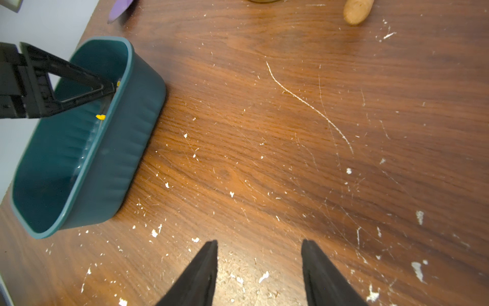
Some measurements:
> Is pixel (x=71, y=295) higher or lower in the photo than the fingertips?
Lower
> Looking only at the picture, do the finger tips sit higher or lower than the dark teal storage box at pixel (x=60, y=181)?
Lower
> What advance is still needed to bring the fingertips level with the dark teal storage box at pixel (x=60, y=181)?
0.172 m
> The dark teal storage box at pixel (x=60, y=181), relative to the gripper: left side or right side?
Left
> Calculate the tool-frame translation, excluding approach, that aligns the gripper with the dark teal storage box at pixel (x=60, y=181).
Left 0.324 m / down 0.077 m
